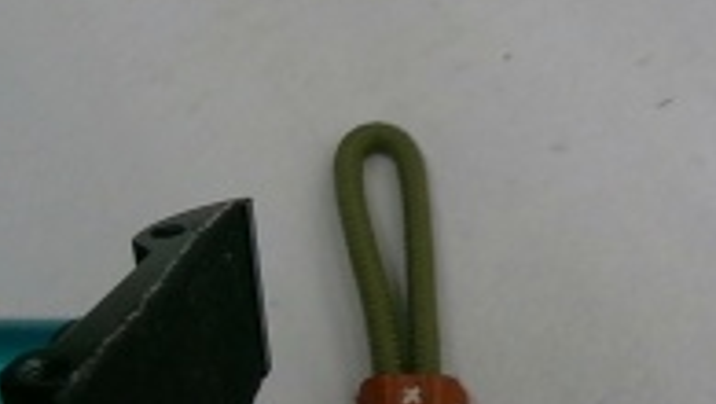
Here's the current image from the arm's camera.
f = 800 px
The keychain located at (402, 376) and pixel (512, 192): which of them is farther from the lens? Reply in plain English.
That's pixel (512, 192).

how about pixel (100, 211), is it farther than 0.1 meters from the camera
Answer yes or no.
Yes.

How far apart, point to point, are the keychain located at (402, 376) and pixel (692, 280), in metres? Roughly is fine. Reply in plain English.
Best guess: 0.07 meters.

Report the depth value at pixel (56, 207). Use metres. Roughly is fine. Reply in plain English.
Around 0.21 meters.

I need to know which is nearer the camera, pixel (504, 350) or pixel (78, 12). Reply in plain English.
Pixel (504, 350).

